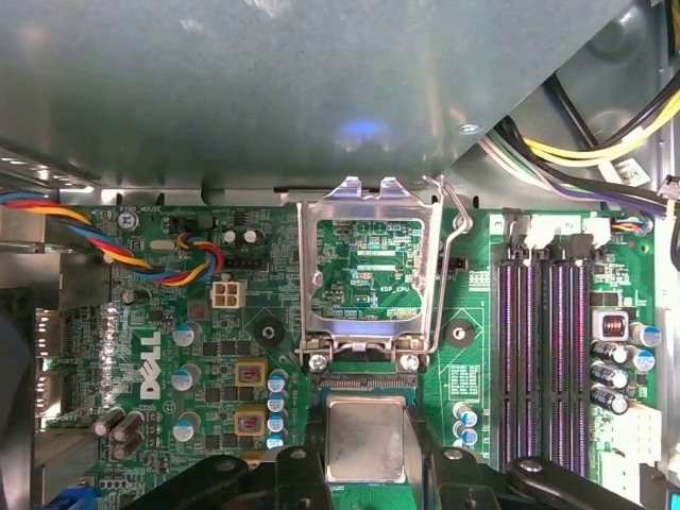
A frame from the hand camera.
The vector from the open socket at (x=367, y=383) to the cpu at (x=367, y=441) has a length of 21 mm.
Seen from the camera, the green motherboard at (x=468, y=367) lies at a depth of 167 mm.
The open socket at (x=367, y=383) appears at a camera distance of 160 mm.
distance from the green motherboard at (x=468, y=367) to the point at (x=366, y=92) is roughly 123 mm
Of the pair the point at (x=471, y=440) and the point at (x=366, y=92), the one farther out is the point at (x=471, y=440).
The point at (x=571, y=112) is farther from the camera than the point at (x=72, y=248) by 25 mm.
